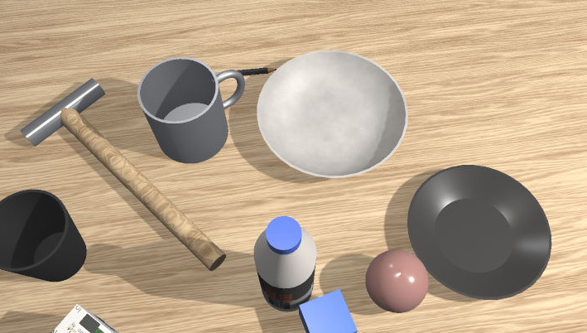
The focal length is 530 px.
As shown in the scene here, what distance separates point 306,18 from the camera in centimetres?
77.8

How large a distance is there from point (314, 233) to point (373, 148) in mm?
132

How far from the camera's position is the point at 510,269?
1.959 feet

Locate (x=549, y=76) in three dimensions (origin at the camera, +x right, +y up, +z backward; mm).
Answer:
(352, 124, -728)

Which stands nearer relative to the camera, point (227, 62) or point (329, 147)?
point (329, 147)

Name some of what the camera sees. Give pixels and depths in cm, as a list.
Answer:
- bottle [286, 263]: 46.2 cm
- mug [184, 100]: 69.9 cm
- cup [32, 237]: 60.7 cm
- hammer [121, 168]: 64.0 cm

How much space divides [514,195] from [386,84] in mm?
210

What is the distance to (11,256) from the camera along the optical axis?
1.872ft

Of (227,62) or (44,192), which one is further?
(227,62)

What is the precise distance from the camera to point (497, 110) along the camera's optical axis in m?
0.704

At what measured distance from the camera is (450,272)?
1.947 ft

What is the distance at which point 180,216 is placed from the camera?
0.613m

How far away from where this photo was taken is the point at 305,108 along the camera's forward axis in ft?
2.306

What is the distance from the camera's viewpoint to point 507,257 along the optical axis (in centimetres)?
60.8

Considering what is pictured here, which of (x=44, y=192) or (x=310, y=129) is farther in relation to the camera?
(x=310, y=129)

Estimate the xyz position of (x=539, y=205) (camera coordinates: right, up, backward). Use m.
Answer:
(0.287, -0.046, -0.615)

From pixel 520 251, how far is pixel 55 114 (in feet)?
1.932

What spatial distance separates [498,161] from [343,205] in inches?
8.20
